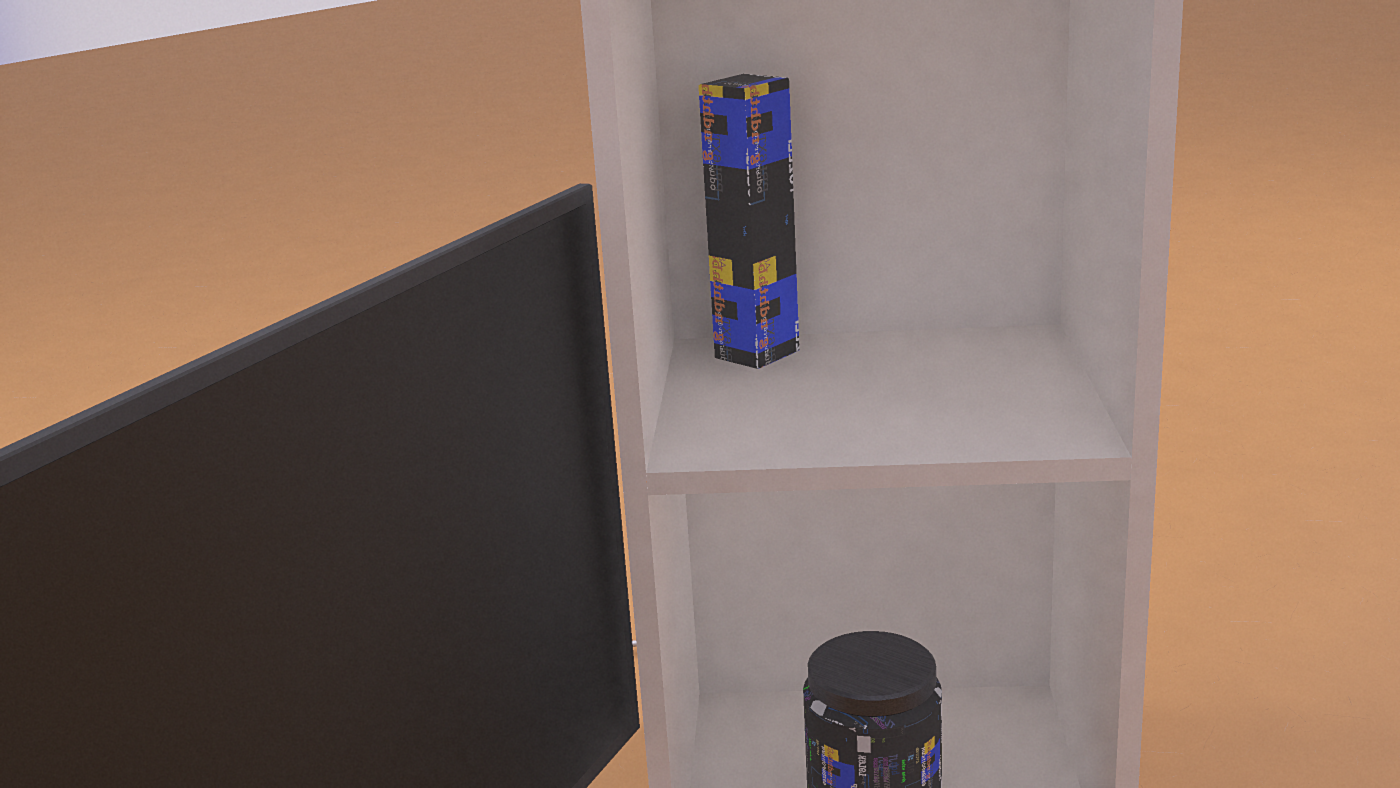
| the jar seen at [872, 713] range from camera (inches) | 35.3 |
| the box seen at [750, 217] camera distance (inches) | 36.8 |
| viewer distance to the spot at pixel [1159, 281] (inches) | 30.4 |
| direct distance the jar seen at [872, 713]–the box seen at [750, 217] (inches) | 12.5 |
